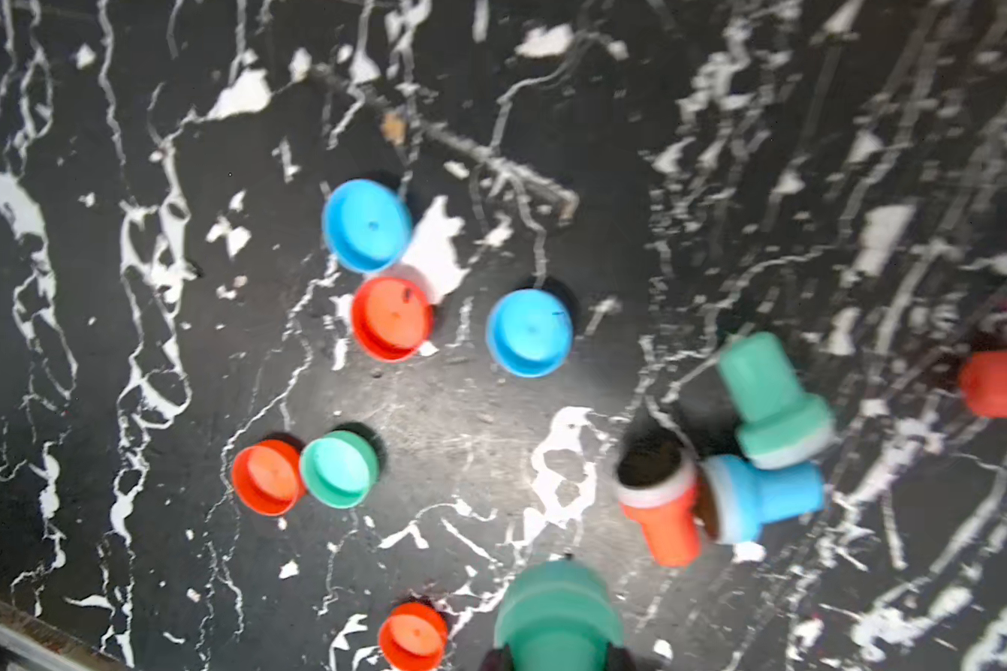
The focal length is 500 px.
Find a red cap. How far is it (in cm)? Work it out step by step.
Pixel: (390, 301)
Edges: (350, 315), (432, 323)
Size in pixels = sqrt((432 - 350)^2 + (323 - 315)^2) = 82 px
Real size ≈ 2.8 cm
Distance = focal length * real size / size in pixels = 500 * 2.8 / 82 = 17.1 cm
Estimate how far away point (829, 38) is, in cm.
13.9
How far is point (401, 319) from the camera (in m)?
0.172
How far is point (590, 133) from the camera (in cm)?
15.3
